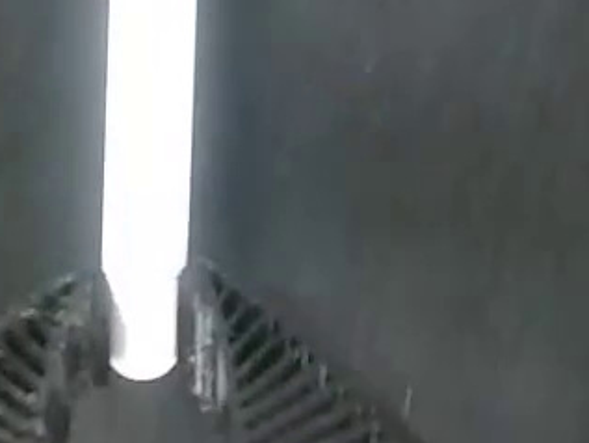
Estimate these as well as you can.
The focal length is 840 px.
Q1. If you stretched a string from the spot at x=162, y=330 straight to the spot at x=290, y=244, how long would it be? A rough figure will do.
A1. Between the spot at x=162, y=330 and the spot at x=290, y=244, the distance is 3 centimetres.

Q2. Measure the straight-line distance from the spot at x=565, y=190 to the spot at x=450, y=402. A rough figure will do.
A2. The straight-line distance between the spot at x=565, y=190 and the spot at x=450, y=402 is 5 centimetres.

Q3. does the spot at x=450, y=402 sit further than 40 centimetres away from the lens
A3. nope

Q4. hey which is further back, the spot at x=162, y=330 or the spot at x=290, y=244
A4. Of the spot at x=162, y=330 and the spot at x=290, y=244, the more distant from the viewpoint is the spot at x=290, y=244.

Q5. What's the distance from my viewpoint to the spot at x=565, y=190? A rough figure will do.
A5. The spot at x=565, y=190 is at a depth of 16 centimetres.

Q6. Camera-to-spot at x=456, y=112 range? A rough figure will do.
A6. The spot at x=456, y=112 has a depth from the camera of 15 centimetres.

